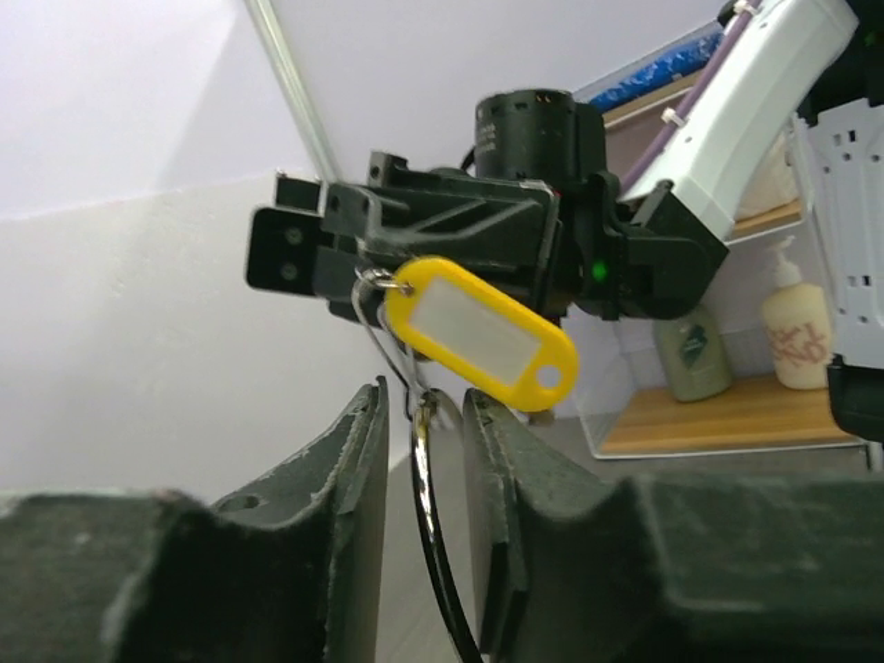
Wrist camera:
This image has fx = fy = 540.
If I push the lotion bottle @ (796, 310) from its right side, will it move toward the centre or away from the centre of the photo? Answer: toward the centre
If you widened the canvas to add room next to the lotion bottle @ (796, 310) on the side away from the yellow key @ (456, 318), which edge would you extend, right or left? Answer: right
